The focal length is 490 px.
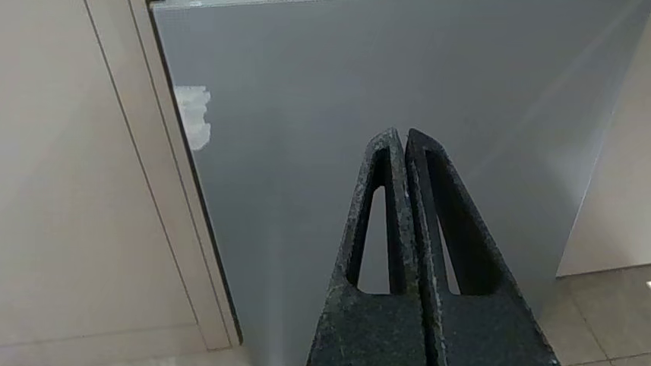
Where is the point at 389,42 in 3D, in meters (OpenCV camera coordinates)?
(0.073, -0.159, 0.546)

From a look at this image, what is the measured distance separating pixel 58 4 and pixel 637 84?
2.580 ft

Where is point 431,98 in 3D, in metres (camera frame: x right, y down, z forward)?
(0.132, -0.105, 0.598)

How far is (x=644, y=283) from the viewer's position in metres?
1.061

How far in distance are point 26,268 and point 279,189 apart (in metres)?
0.458

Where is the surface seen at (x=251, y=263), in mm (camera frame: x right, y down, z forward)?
(-107, 119, 758)

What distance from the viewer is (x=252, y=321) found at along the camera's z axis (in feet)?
2.794

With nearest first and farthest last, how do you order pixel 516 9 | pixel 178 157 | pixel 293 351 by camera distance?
pixel 516 9, pixel 178 157, pixel 293 351

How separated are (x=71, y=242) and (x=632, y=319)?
42.58 inches

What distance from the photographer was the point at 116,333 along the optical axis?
3.139 ft

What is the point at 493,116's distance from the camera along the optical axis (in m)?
0.626

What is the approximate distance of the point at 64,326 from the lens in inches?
36.48

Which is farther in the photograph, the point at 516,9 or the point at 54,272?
the point at 54,272

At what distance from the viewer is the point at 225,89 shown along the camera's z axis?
22.41 inches

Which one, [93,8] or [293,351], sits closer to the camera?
[93,8]

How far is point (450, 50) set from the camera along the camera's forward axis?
56.0cm

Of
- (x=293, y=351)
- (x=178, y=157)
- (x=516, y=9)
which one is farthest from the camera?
(x=293, y=351)

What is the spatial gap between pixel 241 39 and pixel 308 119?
12.6 centimetres

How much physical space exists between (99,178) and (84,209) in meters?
0.065

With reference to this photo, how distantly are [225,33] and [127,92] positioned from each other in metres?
0.192

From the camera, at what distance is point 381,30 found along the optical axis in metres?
0.537

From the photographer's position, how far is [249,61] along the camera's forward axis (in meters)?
0.548

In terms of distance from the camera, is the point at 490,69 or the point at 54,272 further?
the point at 54,272
